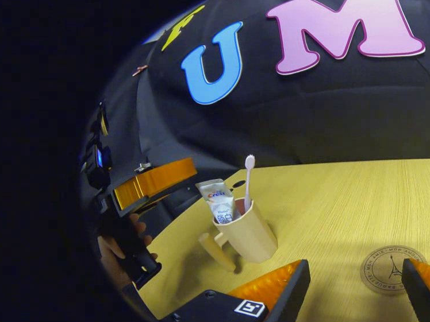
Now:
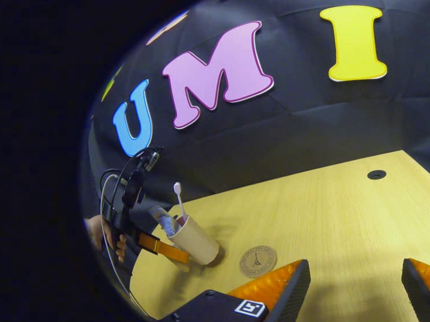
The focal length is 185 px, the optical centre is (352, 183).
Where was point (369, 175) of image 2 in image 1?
out of view
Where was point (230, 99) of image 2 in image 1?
[367, 52]
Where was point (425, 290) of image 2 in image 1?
on the gripper
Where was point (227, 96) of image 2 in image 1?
[363, 48]
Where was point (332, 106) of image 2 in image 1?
out of view
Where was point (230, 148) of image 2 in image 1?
[347, 111]
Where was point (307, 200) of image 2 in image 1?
out of view
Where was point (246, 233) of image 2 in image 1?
[367, 222]
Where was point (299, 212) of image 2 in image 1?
out of view
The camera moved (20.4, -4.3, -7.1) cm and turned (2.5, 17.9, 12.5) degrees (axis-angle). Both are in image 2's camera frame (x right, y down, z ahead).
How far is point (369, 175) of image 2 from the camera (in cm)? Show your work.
Same point in image 1: out of view, so can't triangulate
Depth by eye ~ 53.0 cm
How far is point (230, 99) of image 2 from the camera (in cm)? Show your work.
Same point in image 1: (367, 52)
Lens distortion: too large to triangulate
Depth by eye ~ 39.1 cm
